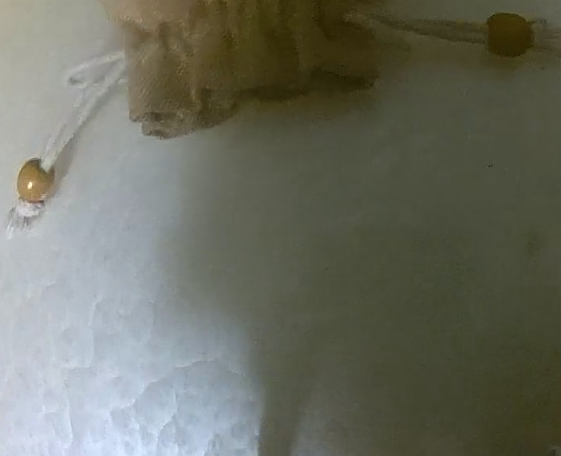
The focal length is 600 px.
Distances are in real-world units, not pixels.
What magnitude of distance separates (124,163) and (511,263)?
0.366 ft

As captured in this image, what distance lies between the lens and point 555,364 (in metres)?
0.143

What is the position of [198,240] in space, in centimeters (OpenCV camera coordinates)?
(-2.3, 0.3, 16.4)

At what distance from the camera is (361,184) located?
0.156m

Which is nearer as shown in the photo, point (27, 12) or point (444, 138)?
point (444, 138)

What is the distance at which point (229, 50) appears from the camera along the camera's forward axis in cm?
14.5

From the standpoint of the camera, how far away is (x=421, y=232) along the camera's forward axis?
15.2 cm

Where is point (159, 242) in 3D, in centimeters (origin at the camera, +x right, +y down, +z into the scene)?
(-3.4, 0.3, 16.6)

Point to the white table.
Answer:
(548, 214)

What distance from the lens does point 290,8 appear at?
0.142 m

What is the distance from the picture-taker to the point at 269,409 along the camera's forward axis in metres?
0.157

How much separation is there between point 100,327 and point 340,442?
0.077m

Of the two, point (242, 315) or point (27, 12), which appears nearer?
point (242, 315)

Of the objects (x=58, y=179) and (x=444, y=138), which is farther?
(x=58, y=179)

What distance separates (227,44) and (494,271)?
0.090m

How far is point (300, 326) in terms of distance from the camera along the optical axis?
0.515 ft

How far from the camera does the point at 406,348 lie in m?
0.151

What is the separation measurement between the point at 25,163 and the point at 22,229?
21 mm
